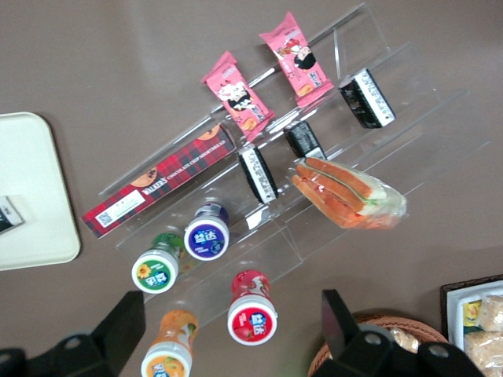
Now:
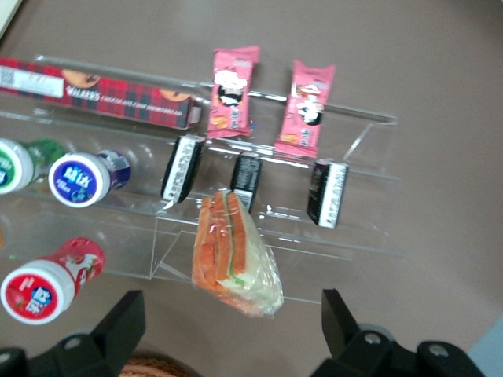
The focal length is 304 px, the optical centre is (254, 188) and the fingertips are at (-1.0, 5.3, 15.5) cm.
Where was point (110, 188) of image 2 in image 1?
[228, 227]
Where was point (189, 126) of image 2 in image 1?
[235, 144]
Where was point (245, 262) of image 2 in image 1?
[366, 185]
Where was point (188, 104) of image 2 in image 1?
[223, 131]
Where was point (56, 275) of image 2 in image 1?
[253, 300]
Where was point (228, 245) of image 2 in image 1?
[342, 187]
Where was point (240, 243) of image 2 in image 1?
[350, 179]
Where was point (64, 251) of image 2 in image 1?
[239, 288]
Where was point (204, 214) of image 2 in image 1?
[302, 187]
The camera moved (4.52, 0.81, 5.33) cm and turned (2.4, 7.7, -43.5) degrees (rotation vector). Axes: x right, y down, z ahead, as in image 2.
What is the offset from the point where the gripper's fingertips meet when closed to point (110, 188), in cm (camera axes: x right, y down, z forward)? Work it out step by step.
Same point in image 1: (228, 227)
Lens distortion: small
With the camera's turn undone = (228, 227) rotated by (-2.4, -7.7, 43.5) degrees = (165, 195)
Shift in x = 165 - 110 = 55 px
Pixels from centre = 165 - 254 = -89 px
Depth = (focal length · move right - pixels from centre · move ahead) / shift = (304 · 4.52 - (-89) · 5.33) / 55 = (1374.08 - (-474.37)) / 55 = 1848.45 / 55 = 33.6 cm
Right of the camera ≈ -16.1 cm
Down from the camera ≈ 0.0 cm
Offset = (right, down, depth) - fingertips = (-16.1, 0.0, 33.6) - (-1.0, 5.3, 15.5) = (-15.1, -5.3, 18.1) cm
Between the fingers? no
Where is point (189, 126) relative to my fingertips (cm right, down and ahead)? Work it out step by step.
Same point in image 1: (235, 144)
Lens distortion: small
With the camera's turn undone = (235, 144) rotated by (-2.4, -7.7, 43.5) degrees = (229, 140)
Shift in x = 229 - 189 = 40 px
Pixels from centre = 229 - 254 = -25 px
Depth = (focal length · move right - pixels from centre · move ahead) / shift = (304 · 4.52 - (-25) · 5.33) / 40 = (1374.08 - (-133.25)) / 40 = 1507.33 / 40 = 37.7 cm
Right of the camera ≈ -8.1 cm
Down from the camera ≈ -7.8 cm
Offset = (right, down, depth) - fingertips = (-8.1, -7.8, 37.7) - (-1.0, 5.3, 15.5) = (-7.1, -13.1, 22.2) cm
Between the fingers? no
